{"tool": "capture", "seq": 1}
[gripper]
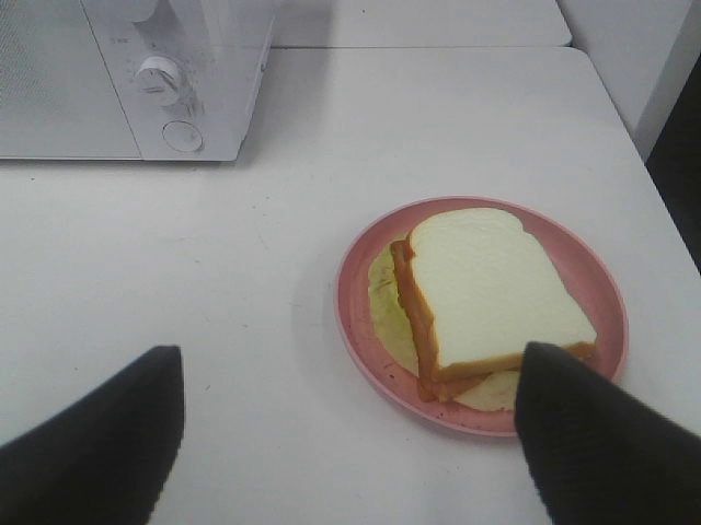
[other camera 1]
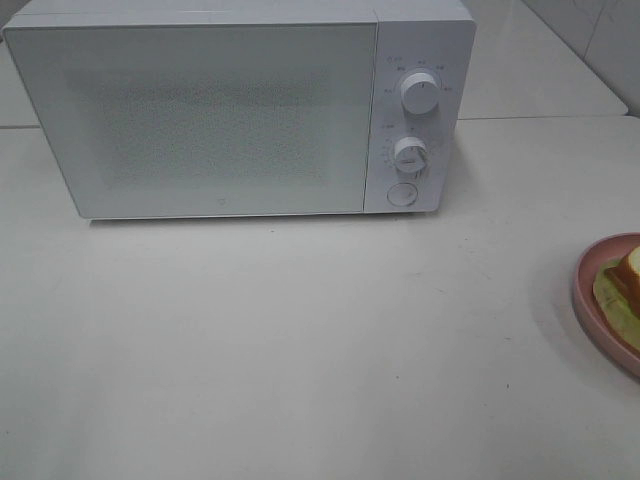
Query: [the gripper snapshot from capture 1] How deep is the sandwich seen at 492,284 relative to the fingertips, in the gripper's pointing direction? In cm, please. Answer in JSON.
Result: {"answer_cm": 24.6}
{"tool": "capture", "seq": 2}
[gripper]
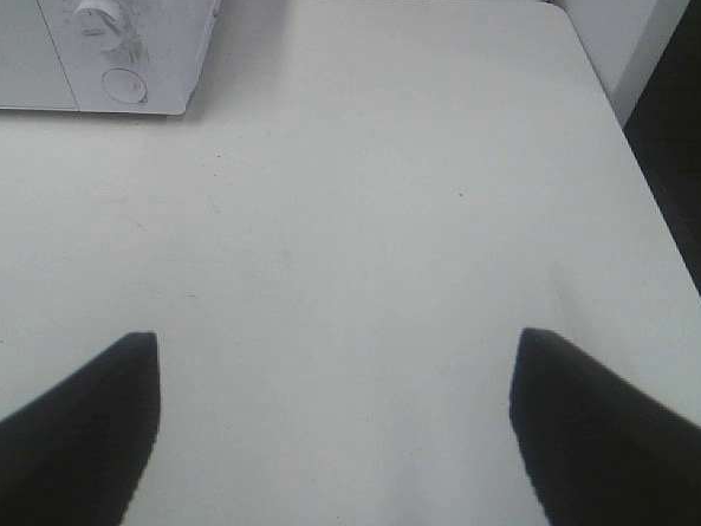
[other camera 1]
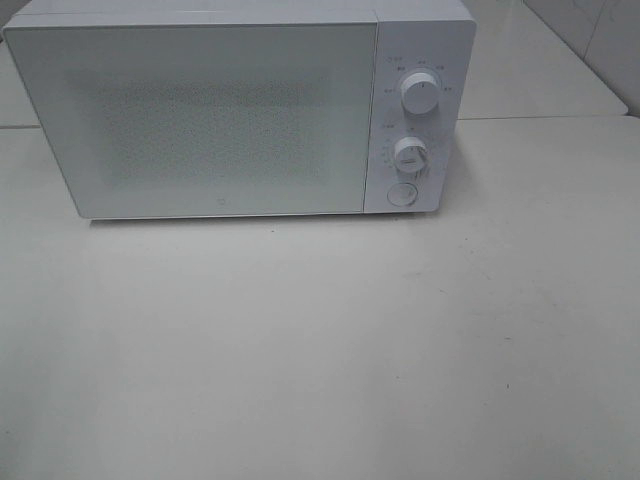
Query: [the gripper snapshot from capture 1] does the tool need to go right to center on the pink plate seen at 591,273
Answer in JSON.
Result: {"answer": true}
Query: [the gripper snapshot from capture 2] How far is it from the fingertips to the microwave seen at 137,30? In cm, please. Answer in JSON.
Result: {"answer_cm": 40.9}
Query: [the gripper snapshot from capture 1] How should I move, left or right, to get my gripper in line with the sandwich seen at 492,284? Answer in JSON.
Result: {"answer": "right"}
